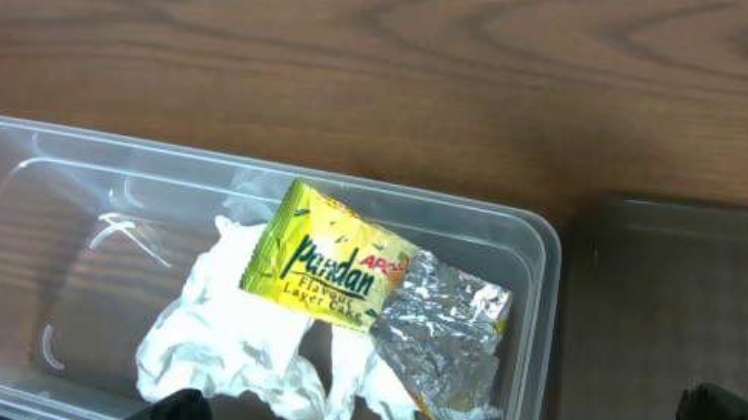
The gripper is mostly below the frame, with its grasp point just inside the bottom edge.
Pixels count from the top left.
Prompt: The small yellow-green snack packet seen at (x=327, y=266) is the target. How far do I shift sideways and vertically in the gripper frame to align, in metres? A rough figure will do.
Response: left 0.06; down 0.05

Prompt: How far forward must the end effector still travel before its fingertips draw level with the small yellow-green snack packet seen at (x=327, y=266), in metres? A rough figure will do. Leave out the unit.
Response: 0.14

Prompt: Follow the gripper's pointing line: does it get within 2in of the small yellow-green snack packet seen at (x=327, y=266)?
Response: no

